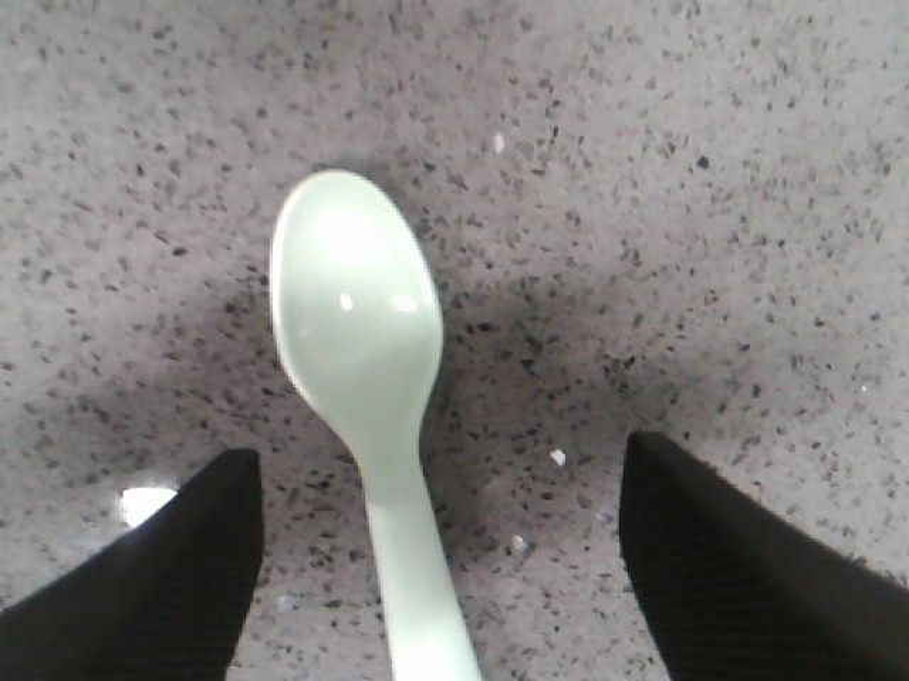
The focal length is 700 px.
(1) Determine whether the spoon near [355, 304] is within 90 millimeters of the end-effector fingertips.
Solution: yes
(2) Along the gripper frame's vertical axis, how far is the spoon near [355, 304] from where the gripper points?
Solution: up 22 millimeters
